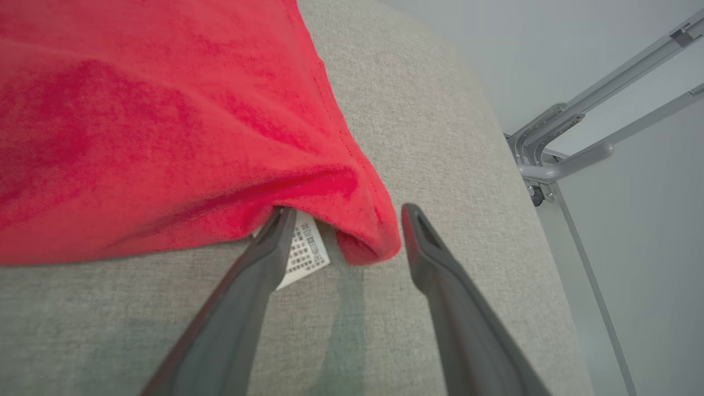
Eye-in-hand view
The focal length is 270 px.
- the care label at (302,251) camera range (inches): 5
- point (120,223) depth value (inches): 3
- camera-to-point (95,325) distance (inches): 3
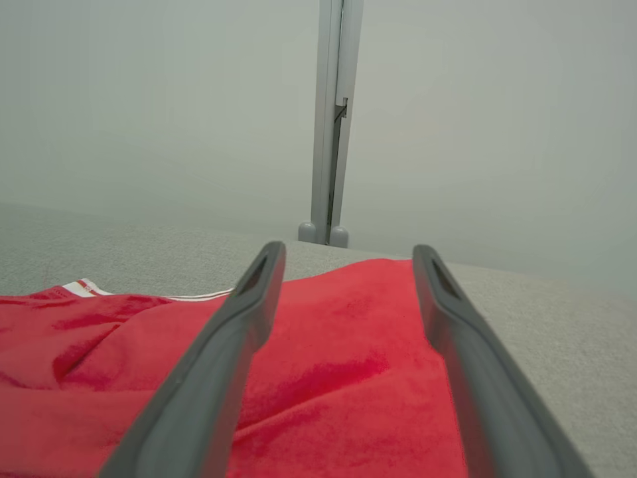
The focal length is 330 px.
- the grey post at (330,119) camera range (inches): 24
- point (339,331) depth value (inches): 10
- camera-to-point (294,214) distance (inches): 28
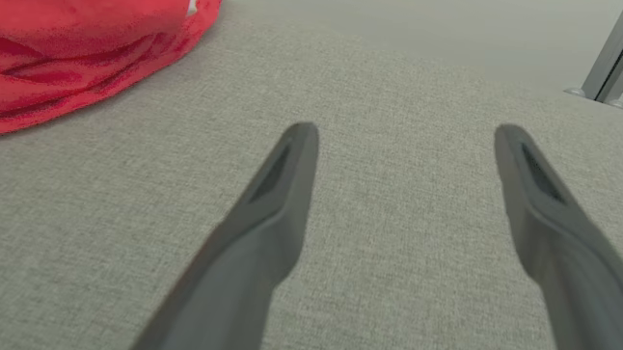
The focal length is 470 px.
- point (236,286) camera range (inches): 3
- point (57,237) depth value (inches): 9
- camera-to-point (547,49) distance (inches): 26
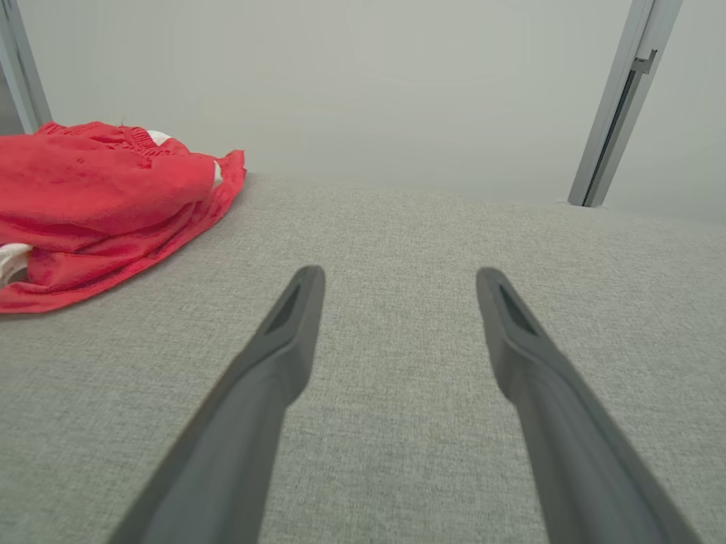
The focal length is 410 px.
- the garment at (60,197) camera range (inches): 10
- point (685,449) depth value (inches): 7
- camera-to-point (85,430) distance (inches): 8
